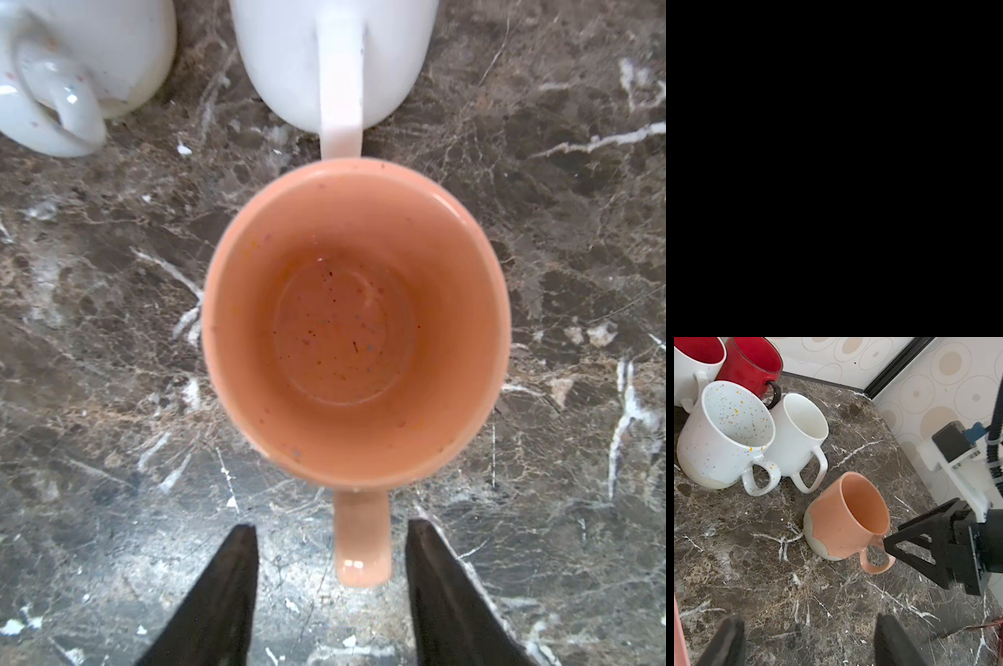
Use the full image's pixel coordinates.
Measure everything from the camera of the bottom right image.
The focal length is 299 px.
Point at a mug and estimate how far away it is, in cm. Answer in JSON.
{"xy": [848, 519], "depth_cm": 35.8}
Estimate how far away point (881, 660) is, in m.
0.086
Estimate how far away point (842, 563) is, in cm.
44.0
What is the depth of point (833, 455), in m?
0.581
